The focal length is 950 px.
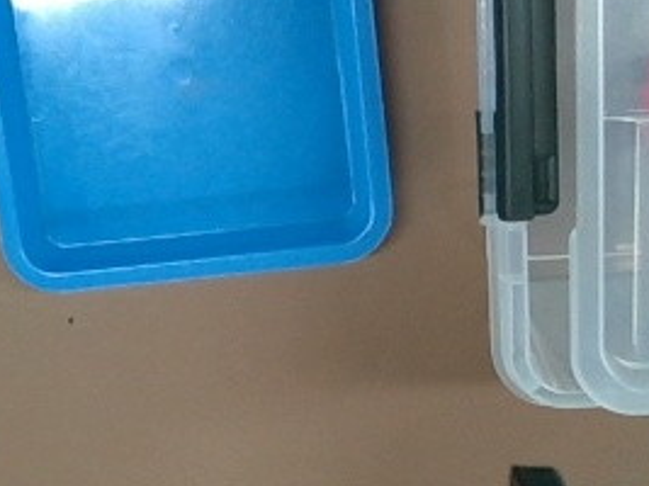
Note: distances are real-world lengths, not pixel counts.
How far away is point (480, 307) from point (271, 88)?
212 mm

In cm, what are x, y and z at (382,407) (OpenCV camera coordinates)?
(4.1, 11.6, 68.8)

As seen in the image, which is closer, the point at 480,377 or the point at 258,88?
the point at 258,88

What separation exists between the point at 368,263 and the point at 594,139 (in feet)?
0.745

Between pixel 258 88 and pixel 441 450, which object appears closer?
pixel 258 88

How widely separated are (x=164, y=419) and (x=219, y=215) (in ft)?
0.512

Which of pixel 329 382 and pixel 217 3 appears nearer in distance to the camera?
pixel 217 3

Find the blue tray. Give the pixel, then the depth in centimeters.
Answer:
(171, 20), 62.0 centimeters

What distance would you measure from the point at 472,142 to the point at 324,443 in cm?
24.1

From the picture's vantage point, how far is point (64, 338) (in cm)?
67.1

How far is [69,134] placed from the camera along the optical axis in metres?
0.636

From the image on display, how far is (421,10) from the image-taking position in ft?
2.046

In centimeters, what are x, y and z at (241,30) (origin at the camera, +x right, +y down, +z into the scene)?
(-5.6, -14.3, 62.3)

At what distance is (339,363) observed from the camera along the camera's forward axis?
680mm

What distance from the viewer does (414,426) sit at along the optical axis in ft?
2.271

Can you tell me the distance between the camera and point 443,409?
2.263ft

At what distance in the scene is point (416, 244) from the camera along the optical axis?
26.02 inches

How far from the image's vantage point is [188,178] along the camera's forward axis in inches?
25.42
